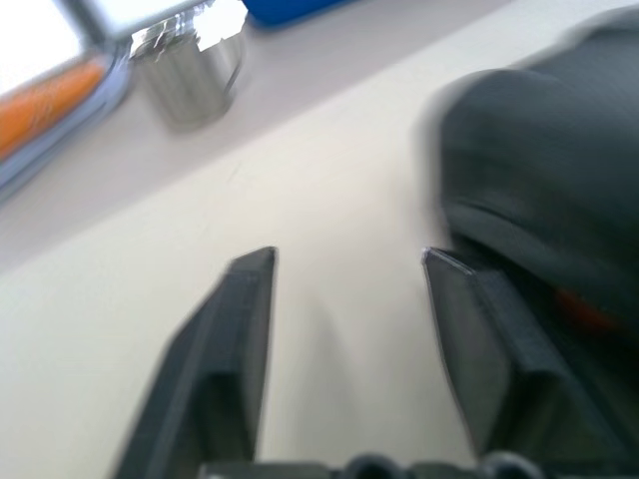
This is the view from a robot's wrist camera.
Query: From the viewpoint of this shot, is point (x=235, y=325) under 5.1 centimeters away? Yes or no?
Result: No
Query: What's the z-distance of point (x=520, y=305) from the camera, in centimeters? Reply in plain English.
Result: From the lens, point (x=520, y=305) is about 6.7 centimeters away.
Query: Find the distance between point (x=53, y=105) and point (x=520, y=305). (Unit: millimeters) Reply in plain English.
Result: The direct distance between point (x=53, y=105) and point (x=520, y=305) works out to 443 millimeters.
